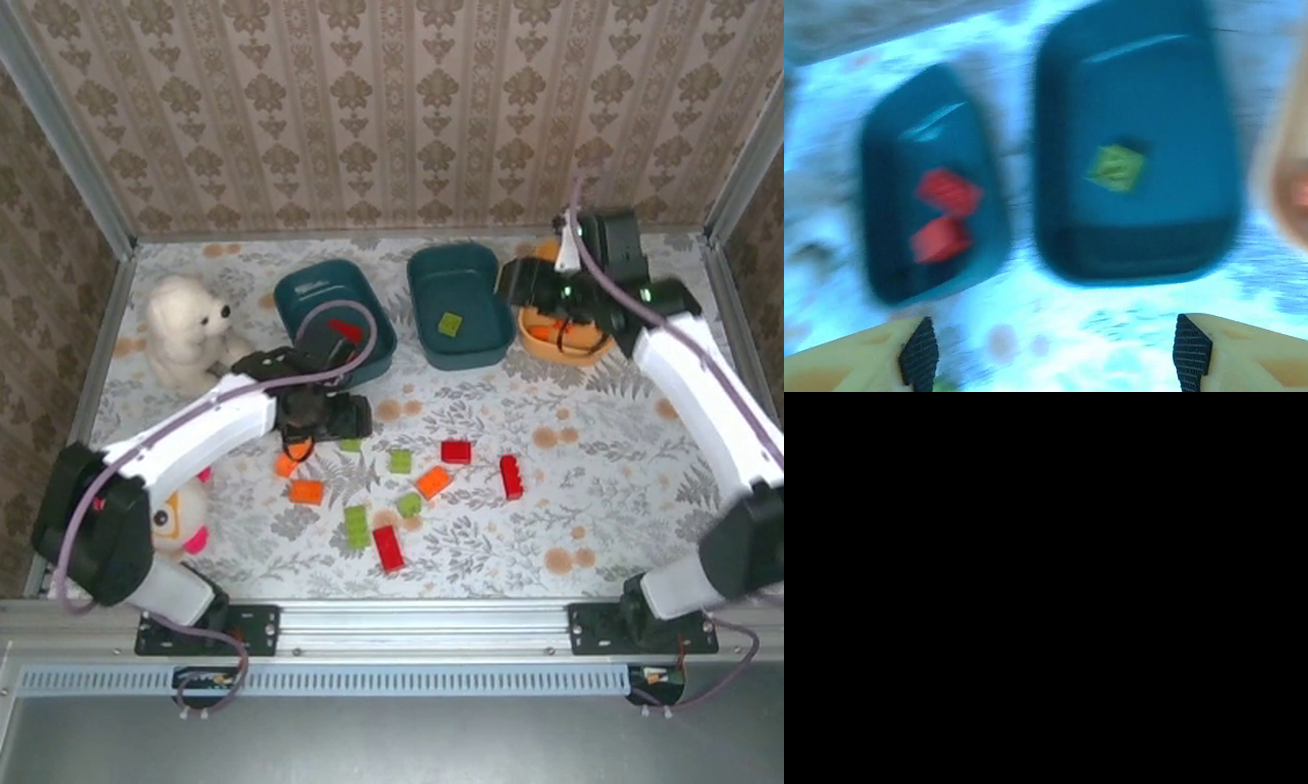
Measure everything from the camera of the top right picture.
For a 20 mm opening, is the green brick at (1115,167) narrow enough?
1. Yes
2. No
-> 2.
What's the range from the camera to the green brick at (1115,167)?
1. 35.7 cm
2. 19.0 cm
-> 1.
